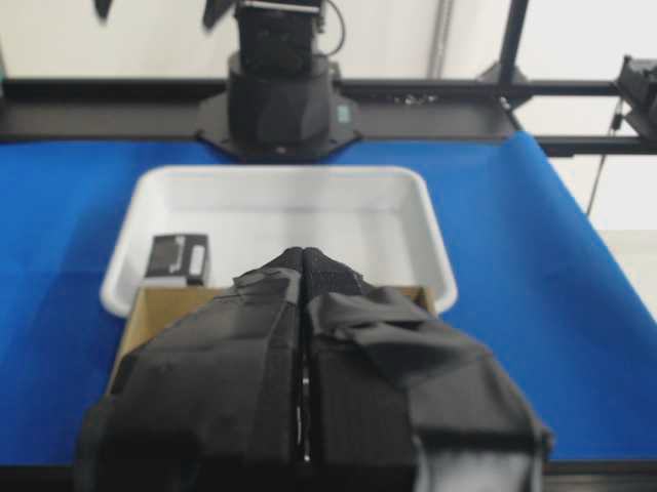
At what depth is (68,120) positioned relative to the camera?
0.814 metres

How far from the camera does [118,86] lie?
867mm

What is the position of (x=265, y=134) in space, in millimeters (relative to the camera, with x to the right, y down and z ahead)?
(-57, -119, 723)

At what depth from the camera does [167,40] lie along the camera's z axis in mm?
1321

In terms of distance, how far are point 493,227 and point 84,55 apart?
988 millimetres

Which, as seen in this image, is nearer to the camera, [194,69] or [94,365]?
[94,365]

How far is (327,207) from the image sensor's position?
682mm

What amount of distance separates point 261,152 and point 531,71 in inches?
36.74

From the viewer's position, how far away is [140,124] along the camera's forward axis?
31.74 inches

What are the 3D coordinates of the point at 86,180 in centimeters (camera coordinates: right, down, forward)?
(-25.1, -6.7, 71.4)

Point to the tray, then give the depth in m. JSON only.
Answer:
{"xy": [277, 185], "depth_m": 0.666}

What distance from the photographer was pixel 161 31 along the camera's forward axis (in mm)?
1310

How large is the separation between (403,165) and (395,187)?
9.0 cm

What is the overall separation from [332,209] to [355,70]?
0.756m

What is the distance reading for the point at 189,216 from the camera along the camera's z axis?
2.182ft

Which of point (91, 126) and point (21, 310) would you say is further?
point (91, 126)

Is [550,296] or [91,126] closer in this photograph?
[550,296]

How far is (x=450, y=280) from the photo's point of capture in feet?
1.801
